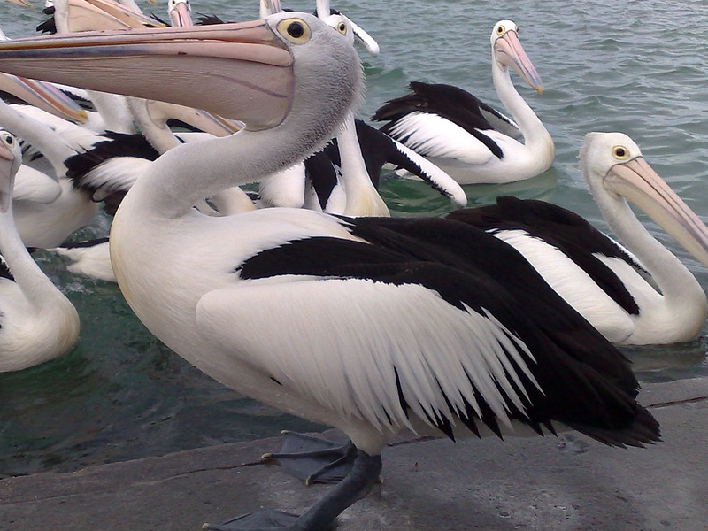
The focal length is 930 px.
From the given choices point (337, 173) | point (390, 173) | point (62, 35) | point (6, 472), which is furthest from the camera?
point (390, 173)

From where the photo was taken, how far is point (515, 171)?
5.90 meters

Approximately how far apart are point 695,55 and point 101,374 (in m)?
7.48

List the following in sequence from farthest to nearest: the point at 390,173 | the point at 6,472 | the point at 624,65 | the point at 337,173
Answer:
the point at 624,65 > the point at 390,173 > the point at 337,173 > the point at 6,472

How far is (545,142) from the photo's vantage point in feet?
19.5

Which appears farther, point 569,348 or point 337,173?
point 337,173

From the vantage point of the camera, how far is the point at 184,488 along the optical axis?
230 cm

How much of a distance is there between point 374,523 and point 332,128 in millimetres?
938

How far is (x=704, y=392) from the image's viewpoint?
2.81m

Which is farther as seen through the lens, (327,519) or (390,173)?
(390,173)

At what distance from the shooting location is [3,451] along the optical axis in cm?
307

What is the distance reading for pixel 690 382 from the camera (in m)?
2.87

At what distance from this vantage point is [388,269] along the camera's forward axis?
201 centimetres

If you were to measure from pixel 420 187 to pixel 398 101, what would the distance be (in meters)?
0.70

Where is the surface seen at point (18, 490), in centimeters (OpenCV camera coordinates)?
(-83, 56, 225)

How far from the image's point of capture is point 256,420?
3337mm

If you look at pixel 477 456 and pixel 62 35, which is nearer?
pixel 62 35

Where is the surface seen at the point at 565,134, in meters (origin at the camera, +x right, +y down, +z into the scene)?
(1.57, -0.98, 7.01)

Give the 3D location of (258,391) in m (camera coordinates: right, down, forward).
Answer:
(-0.23, 0.30, 2.19)

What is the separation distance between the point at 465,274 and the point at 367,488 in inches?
22.9

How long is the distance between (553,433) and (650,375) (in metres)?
1.73

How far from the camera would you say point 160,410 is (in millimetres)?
3372

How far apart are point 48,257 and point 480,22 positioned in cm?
735
